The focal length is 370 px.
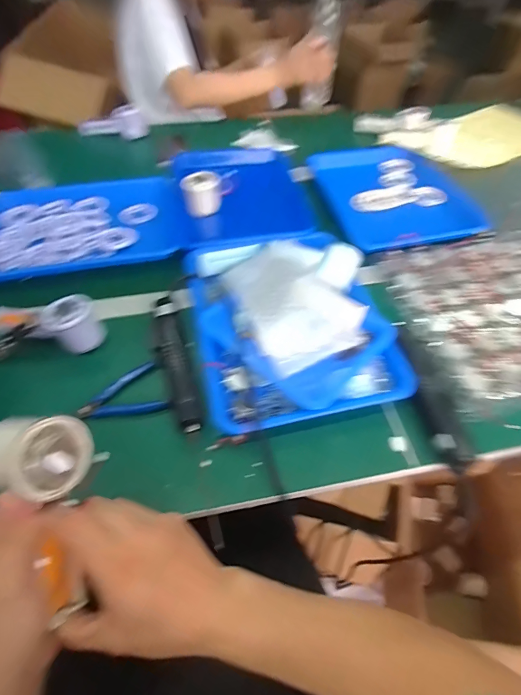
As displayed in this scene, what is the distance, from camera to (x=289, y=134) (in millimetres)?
902

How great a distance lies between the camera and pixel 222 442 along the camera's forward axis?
43.2 centimetres

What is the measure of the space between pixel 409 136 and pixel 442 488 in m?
0.953

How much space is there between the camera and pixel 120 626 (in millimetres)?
256

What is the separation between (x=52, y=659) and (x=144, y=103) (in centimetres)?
124.3

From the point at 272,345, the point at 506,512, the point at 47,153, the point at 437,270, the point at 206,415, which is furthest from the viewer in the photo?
the point at 506,512

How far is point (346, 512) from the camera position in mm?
734

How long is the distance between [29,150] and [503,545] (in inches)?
55.21

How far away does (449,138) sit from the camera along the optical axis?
84.5cm

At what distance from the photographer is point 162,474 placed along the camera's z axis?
41.7 cm

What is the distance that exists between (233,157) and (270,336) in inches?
21.23

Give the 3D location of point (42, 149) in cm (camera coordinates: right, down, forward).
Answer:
(-45.3, -41.3, 76.3)

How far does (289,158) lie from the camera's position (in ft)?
2.714

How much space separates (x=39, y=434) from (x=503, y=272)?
659 millimetres

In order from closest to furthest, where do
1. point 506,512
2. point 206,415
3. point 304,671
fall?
point 304,671
point 206,415
point 506,512

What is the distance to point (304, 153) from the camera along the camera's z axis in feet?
2.767

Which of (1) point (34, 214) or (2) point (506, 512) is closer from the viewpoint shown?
(1) point (34, 214)

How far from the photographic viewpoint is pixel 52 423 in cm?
25.8

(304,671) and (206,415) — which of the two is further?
(206,415)

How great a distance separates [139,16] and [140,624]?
125.3 cm

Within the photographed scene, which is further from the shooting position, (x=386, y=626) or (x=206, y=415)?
(x=206, y=415)

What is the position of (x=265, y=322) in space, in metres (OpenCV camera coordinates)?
(0.007, -0.035, 0.501)

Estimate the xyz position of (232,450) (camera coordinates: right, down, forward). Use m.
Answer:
(-0.033, 0.120, 0.429)
